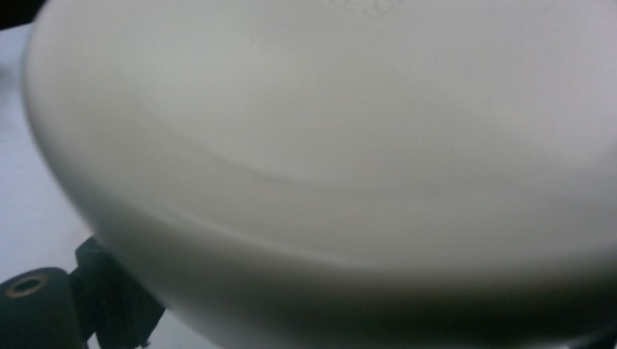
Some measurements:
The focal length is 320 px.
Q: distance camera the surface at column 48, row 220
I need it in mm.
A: 202mm
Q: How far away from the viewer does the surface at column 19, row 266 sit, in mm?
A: 182mm
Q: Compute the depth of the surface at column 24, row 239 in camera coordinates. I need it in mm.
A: 194mm
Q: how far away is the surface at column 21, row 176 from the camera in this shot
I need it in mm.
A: 228mm
